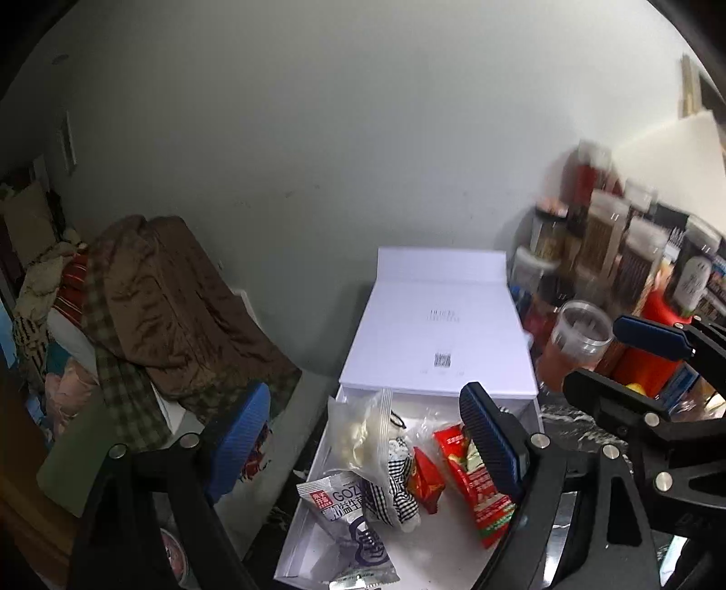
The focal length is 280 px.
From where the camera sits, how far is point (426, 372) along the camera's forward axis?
0.979ft

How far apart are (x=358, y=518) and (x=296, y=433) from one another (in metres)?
0.47

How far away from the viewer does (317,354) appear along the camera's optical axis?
2.670ft

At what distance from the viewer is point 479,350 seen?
315mm

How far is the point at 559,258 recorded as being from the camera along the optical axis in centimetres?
36.6

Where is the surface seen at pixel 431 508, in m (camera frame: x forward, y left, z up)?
(0.217, -0.069, -0.198)

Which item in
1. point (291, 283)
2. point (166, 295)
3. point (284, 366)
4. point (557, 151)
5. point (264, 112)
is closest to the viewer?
point (557, 151)

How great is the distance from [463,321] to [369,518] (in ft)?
0.89

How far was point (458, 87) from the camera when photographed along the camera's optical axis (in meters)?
0.31

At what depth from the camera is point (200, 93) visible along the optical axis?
0.42 metres

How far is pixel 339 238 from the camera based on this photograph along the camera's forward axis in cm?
55.6

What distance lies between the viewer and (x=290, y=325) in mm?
777

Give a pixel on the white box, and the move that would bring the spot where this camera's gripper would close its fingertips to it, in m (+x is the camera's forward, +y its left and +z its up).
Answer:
(313, 513), offset (0.070, 0.044, -0.153)

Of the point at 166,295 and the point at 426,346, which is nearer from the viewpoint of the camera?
the point at 426,346

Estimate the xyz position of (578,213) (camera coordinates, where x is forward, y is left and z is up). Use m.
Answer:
(0.311, -0.329, 0.143)

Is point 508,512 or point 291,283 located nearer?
point 508,512

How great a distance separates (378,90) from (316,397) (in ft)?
2.29

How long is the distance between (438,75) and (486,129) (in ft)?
0.38
